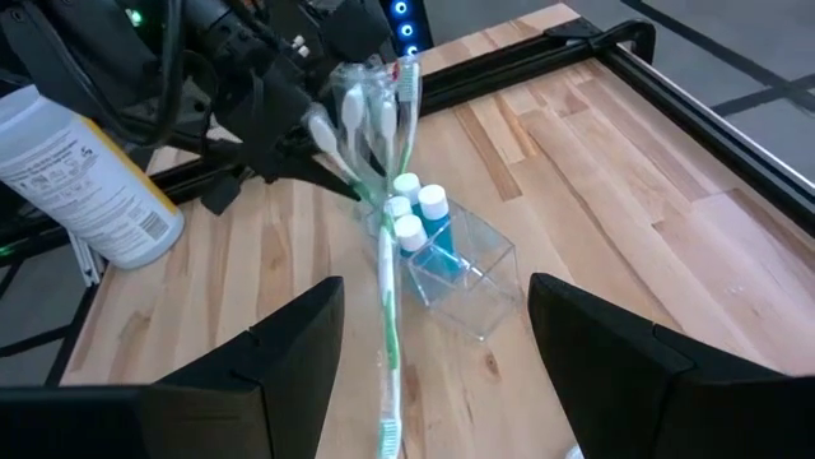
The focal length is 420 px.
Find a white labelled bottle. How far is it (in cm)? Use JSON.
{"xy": [78, 161], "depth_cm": 43.2}
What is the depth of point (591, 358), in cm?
8.4
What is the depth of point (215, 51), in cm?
23.9
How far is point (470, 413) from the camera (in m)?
0.313
